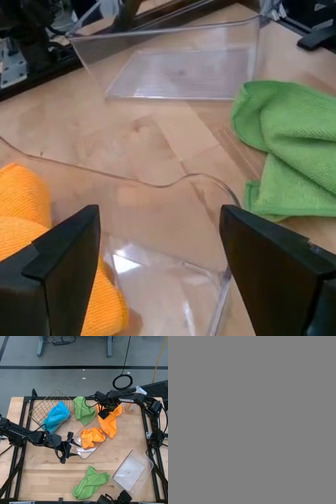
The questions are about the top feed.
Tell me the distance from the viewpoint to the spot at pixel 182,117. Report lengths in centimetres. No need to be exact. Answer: 37 centimetres.
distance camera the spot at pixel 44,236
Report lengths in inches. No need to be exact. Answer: 3 inches.
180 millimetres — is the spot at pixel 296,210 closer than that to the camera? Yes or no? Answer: No.
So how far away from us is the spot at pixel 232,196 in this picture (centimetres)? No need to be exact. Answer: 28 centimetres.
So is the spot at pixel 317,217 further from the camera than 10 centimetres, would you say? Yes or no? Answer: Yes.
